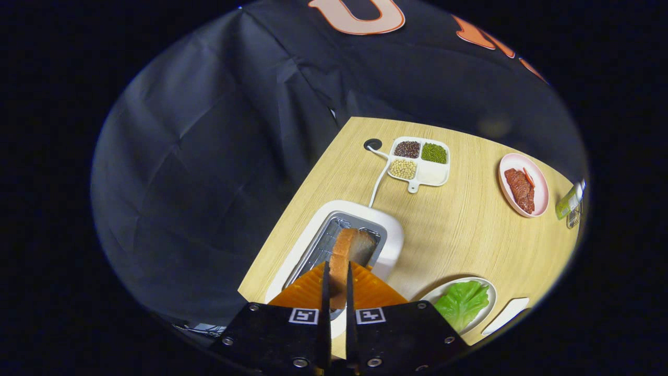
Distance of pixel column 303, row 253 from camera < 39 cm?
[1] Yes
[2] No
1
So is pixel column 410, row 199 further from the camera than 49 cm, would you say?
[1] No
[2] Yes
1
Quick check: how far is pixel column 269, row 171 from pixel column 324, row 143?
[1] 36.6 cm
[2] 22.2 cm
[3] 13.5 cm
1
Does pixel column 269, row 171 lie beyond 52 cm of the camera?
[1] No
[2] Yes
2
What's farther from the viewpoint: pixel column 324, row 143 or pixel column 409, row 195?
[1] pixel column 409, row 195
[2] pixel column 324, row 143
2
Estimate the true distance between pixel column 214, row 97 and pixel column 409, row 195.
[1] 77.0 cm
[2] 139.2 cm
1
From the camera's point of view, is pixel column 300, row 110 more than 50 cm away?
[1] Yes
[2] No
1
Kindly provide the distance between pixel column 300, row 110 and pixel column 410, row 199.
[1] 71.9 cm
[2] 44.0 cm
[3] 117.5 cm
1
